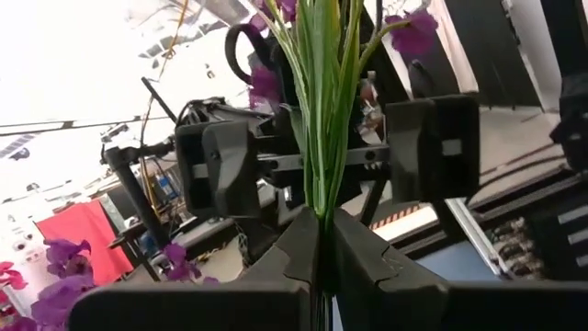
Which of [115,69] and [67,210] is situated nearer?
[115,69]

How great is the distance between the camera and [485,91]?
3.83m

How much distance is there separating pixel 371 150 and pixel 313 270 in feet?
0.41

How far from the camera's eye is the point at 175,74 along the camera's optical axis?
404.7 cm

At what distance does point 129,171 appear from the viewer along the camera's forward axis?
1.01m

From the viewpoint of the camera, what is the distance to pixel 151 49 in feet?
12.31

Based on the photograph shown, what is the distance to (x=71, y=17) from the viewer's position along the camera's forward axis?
2.93m

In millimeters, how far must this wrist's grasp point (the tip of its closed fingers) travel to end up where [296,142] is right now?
93

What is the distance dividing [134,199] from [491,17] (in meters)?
3.94

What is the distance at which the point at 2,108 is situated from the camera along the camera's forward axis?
2.81 meters

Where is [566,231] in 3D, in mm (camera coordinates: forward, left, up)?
(480, -440, -103)

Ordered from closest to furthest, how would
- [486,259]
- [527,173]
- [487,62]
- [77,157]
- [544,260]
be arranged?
[486,259] < [544,260] < [527,173] < [487,62] < [77,157]

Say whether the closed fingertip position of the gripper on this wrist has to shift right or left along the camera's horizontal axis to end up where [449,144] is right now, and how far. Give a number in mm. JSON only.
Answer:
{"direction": "right", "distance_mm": 78}

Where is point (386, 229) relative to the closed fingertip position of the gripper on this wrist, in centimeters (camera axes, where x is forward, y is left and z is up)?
(56.3, -19.3, -11.9)

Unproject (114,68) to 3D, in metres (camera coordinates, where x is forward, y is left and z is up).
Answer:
(3.536, 2.186, 1.197)

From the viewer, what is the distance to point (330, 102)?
11.1 cm

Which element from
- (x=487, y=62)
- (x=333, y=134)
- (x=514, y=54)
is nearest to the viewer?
(x=333, y=134)

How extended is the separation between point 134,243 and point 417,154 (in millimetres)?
4306

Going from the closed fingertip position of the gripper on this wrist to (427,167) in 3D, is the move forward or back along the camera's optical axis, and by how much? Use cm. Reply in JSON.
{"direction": "forward", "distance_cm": 5.0}

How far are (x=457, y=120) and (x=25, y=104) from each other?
13.194 feet

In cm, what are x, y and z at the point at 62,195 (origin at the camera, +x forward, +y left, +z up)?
(410.1, 326.9, -37.7)

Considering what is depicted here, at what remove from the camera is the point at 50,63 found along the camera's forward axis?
298.5 cm

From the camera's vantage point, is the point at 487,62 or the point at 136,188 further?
the point at 487,62

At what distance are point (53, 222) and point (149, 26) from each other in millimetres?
3033

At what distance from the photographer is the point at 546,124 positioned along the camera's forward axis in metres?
2.72

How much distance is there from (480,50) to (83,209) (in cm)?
563.8

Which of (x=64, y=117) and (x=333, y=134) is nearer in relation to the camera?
(x=333, y=134)
